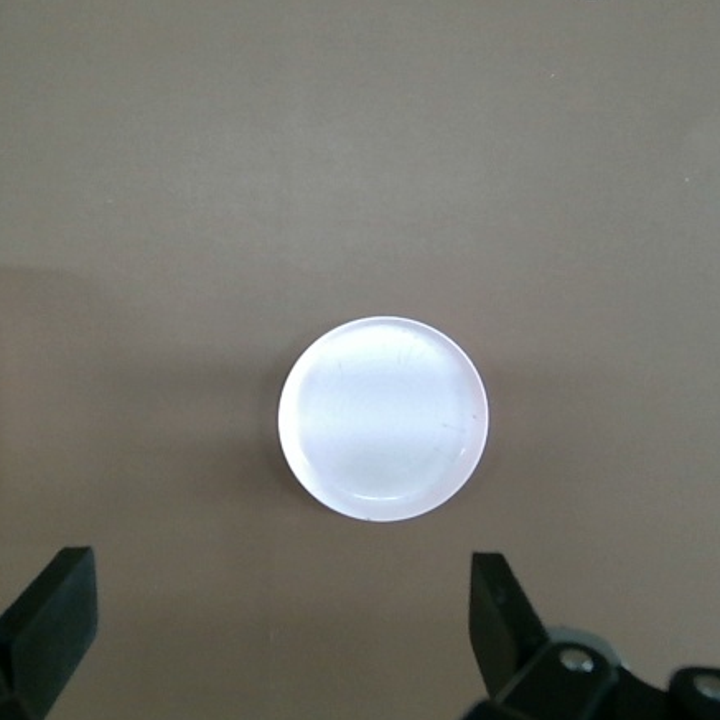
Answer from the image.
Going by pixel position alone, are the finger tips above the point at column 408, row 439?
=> no
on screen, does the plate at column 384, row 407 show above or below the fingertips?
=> above
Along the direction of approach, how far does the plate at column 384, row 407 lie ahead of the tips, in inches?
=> 16.1 in
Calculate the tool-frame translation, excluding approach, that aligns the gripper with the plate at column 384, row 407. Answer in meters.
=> right 0.062 m, down 0.053 m
